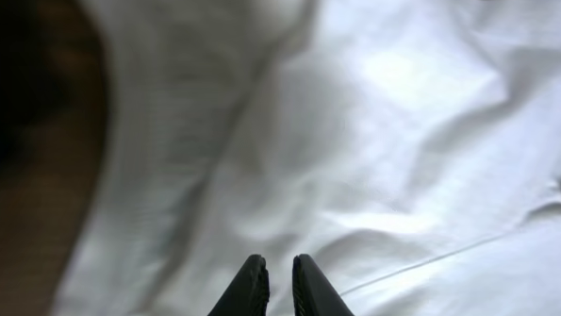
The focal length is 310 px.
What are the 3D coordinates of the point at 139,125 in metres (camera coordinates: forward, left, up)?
(0.125, 0.058, 0.013)

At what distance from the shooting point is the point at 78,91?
12.0 centimetres

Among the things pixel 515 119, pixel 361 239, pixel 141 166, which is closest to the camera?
pixel 141 166

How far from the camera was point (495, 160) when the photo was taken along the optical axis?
0.572ft

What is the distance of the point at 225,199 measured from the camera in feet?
0.45

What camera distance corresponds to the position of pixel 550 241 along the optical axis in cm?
19.1

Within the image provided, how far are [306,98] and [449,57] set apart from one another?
83mm

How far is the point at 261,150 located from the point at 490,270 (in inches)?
6.16

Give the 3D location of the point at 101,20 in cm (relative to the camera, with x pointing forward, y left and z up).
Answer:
(12.0, 7.0, 5.4)

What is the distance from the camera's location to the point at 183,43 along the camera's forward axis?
4.94 inches

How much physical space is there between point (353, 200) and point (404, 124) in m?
0.05

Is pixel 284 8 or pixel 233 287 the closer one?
pixel 233 287

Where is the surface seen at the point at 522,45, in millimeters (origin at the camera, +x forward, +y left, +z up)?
(173, -138, 64)

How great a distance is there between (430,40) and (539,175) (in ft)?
0.37

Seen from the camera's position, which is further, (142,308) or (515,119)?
(515,119)

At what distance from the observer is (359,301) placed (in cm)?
15.7

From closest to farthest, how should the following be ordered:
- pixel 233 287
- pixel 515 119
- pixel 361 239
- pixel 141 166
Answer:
1. pixel 233 287
2. pixel 141 166
3. pixel 361 239
4. pixel 515 119

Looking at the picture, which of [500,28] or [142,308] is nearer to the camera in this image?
[142,308]

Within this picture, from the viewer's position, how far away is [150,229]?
0.425 feet

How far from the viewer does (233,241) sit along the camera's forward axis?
13.7 centimetres

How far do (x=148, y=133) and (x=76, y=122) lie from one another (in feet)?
0.09

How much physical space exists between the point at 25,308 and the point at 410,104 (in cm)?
19.4

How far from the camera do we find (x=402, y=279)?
0.16 m
